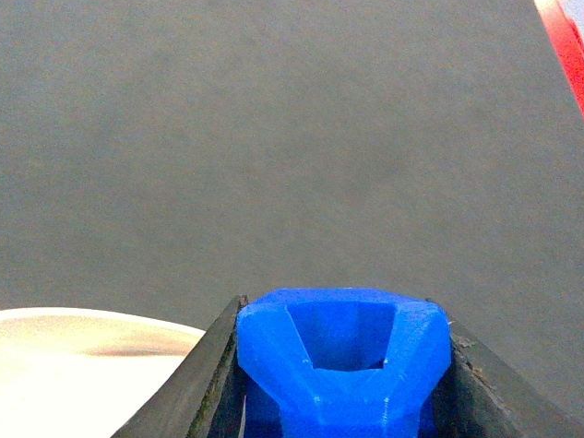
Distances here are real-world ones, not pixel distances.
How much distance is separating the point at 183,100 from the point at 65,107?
17.5 cm

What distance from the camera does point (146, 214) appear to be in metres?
0.41

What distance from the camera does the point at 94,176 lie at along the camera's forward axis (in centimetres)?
45.4

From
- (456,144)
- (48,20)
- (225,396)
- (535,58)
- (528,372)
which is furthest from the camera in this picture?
(48,20)

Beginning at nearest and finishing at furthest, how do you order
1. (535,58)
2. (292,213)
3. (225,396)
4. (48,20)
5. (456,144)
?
1. (225,396)
2. (292,213)
3. (456,144)
4. (535,58)
5. (48,20)

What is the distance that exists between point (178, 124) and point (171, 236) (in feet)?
0.56

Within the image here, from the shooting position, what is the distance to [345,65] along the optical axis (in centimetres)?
50.1

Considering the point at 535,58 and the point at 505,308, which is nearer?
the point at 505,308

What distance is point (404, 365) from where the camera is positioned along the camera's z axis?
6.6 centimetres

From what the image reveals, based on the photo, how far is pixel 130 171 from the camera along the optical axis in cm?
45.2

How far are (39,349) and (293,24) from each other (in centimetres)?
52.9

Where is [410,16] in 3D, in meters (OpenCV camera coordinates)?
(0.172, -0.295, 0.536)

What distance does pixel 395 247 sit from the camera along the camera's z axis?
13.93 inches

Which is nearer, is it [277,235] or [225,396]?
[225,396]

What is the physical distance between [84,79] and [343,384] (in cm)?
63.4

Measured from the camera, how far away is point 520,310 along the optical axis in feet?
1.01

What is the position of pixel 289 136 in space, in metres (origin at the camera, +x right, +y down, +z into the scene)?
(-0.003, -0.099, 0.448)

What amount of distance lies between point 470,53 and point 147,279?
482 mm

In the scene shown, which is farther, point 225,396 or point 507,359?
point 507,359

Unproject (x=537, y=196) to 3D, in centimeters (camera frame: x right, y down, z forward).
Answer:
(24.3, -2.2, 36.0)

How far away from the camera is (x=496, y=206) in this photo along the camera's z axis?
360 millimetres

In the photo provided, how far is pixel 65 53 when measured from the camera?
1.944 ft

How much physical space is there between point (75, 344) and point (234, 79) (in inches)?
16.08
